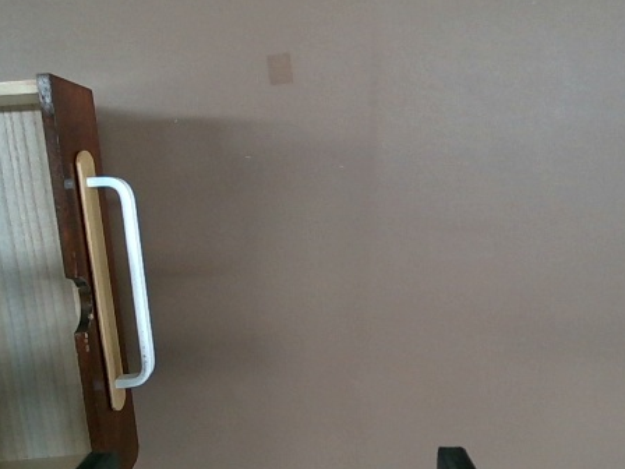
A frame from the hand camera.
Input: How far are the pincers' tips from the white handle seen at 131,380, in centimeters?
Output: It's 30.7 centimeters.
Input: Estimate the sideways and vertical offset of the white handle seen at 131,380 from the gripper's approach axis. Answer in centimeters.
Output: Move the gripper 13.3 centimeters to the left and 9.0 centimeters down.
